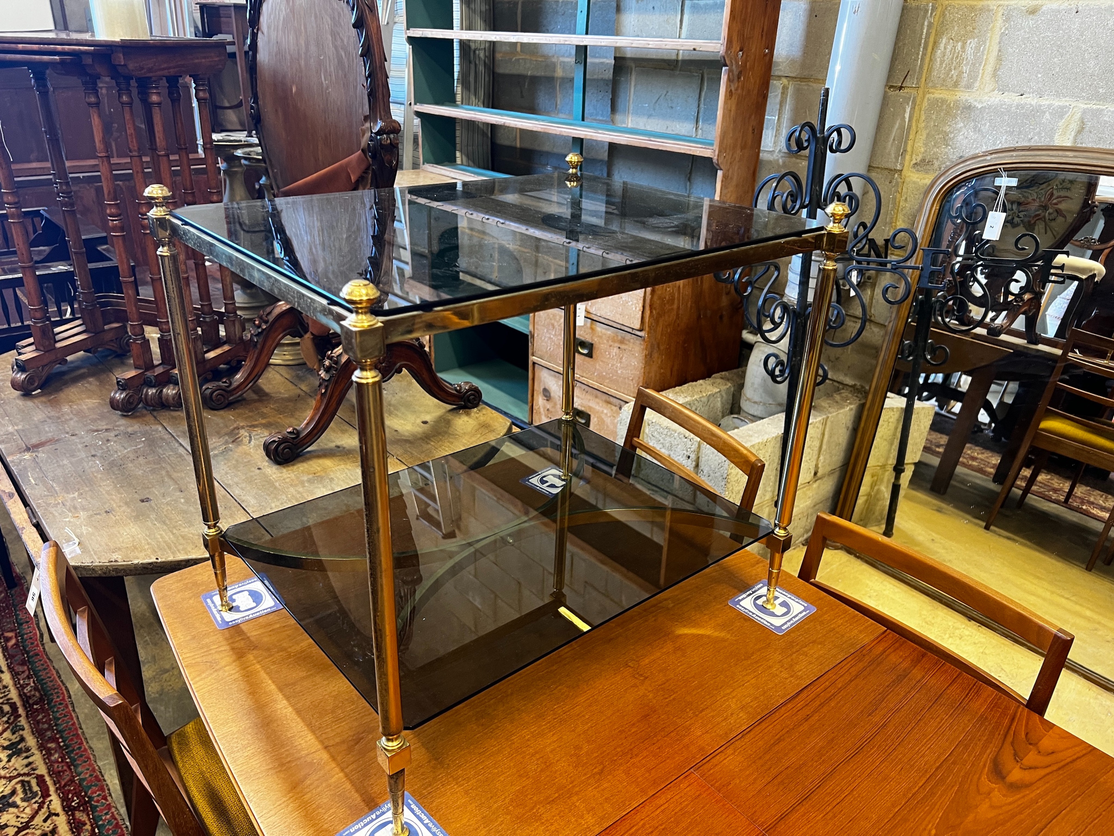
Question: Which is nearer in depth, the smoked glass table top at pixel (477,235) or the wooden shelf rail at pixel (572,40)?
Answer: the smoked glass table top

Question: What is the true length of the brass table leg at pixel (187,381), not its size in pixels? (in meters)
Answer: 0.591 m

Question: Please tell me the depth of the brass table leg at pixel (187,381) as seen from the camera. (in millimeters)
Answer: 1469 mm

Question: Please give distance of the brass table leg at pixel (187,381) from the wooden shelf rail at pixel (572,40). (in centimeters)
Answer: 148.7 cm

